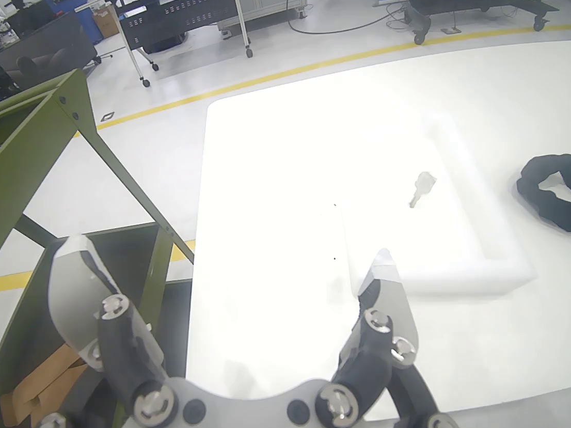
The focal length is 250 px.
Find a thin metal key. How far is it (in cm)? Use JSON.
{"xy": [426, 179], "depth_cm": 28.0}
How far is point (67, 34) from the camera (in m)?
2.864
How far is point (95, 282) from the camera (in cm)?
9.3
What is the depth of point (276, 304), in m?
0.289
